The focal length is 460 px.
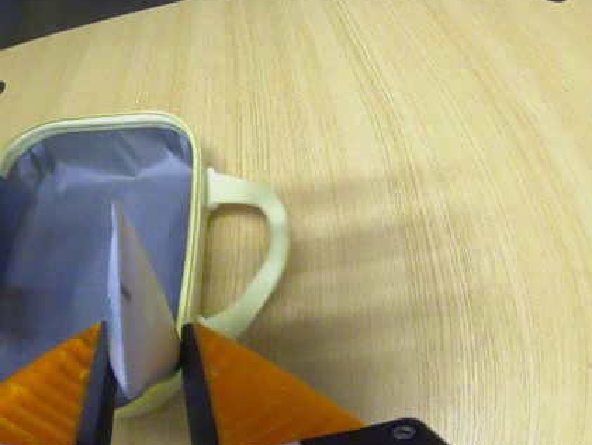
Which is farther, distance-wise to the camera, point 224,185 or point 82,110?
point 82,110

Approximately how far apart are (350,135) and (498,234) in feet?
0.582

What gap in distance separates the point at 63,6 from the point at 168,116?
1.366 ft

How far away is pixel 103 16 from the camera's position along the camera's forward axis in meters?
0.600

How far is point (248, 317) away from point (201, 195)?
106 mm

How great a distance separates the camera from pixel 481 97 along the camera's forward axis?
0.438 m

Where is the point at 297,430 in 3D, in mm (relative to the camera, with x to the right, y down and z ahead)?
(5, 55, 98)

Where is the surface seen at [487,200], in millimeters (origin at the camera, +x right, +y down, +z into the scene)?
(172, -13, 378)

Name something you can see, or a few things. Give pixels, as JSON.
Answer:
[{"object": "white tube", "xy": [135, 310]}]

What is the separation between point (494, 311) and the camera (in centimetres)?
32.6

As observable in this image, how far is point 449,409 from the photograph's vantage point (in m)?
0.292

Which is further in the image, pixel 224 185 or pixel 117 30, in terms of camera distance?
pixel 117 30

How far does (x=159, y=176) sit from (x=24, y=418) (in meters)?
0.340

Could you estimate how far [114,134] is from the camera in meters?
0.379

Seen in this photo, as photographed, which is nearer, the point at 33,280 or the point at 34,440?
the point at 34,440

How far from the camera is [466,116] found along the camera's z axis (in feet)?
1.405

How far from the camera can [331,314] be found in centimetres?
34.1

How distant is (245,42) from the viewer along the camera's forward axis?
0.528 metres
